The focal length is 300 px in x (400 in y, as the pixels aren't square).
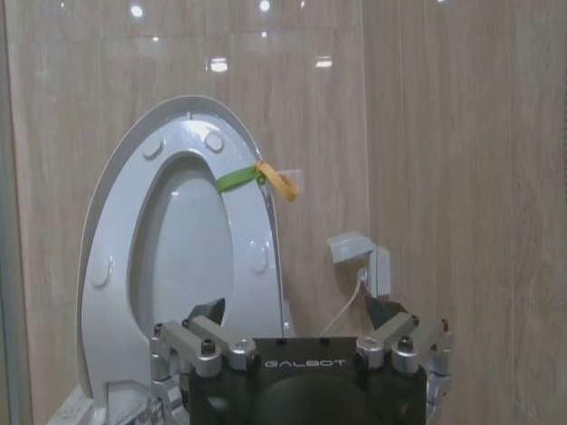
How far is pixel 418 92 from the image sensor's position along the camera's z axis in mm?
608

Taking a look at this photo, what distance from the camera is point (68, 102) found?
878 millimetres

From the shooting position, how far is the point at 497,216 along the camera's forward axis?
403 millimetres

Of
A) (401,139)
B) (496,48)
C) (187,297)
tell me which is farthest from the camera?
(401,139)

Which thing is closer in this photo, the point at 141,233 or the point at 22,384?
the point at 141,233

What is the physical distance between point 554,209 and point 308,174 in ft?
2.14

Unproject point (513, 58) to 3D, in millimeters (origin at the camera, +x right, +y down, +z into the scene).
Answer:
(297, -149, 372)

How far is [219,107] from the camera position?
2.128ft

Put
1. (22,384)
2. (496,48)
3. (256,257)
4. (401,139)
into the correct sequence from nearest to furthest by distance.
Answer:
(496,48)
(256,257)
(401,139)
(22,384)

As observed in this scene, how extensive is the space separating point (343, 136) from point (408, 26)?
32.9 cm

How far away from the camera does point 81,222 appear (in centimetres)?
89.0

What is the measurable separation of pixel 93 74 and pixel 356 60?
2.633 feet

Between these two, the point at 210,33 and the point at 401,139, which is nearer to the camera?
the point at 401,139

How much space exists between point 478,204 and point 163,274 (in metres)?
0.59

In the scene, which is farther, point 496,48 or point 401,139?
point 401,139

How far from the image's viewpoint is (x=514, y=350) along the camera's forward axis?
38.3 centimetres

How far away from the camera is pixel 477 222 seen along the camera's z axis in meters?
0.44

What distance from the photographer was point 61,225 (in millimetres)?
889

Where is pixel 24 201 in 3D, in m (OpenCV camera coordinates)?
(-0.790, -0.025, 0.886)

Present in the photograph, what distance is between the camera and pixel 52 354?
0.88 m

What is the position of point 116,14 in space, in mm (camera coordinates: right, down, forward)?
(-498, -443, 872)

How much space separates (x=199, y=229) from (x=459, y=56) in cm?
54.1

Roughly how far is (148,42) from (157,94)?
0.388 feet
